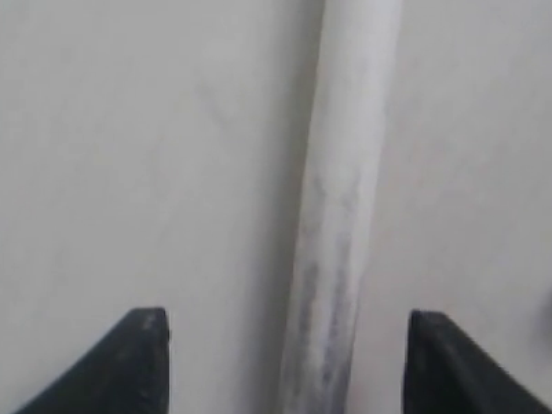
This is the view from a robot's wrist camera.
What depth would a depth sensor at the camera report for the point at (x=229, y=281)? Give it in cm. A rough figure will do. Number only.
14
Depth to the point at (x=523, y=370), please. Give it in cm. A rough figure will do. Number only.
15
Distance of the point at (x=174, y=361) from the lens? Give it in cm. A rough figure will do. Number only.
15
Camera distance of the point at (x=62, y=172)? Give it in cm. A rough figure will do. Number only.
14
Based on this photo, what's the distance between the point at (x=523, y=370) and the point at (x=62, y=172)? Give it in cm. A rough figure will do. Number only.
11
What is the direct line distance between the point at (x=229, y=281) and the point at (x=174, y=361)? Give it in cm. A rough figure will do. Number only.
2
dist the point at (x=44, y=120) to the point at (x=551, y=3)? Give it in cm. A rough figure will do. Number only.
10
